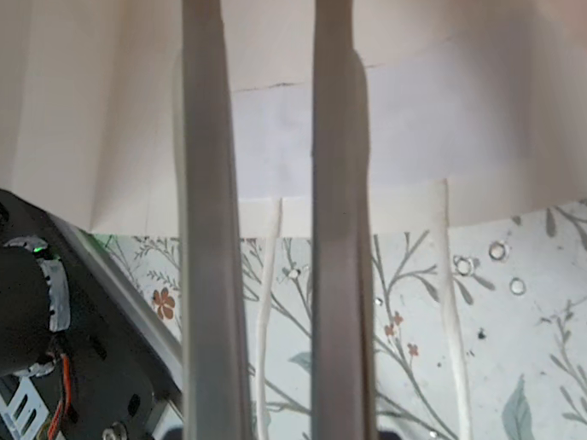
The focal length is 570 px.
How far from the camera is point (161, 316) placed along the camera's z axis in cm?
28.5

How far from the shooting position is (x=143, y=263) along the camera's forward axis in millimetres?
291

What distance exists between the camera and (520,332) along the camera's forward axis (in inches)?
7.55

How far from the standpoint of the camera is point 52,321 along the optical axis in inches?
11.90

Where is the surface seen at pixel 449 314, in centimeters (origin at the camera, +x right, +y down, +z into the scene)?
(5.3, 2.9, 20.3)

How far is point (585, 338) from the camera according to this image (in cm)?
18.2

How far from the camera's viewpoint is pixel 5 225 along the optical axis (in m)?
0.341

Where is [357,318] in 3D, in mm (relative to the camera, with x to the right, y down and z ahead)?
(9, 12, 83)

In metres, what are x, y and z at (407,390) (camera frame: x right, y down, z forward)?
(0.040, 0.055, 0.215)

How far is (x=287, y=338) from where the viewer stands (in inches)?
9.59

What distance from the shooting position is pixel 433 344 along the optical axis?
0.209 m

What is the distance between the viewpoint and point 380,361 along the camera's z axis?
22.0cm
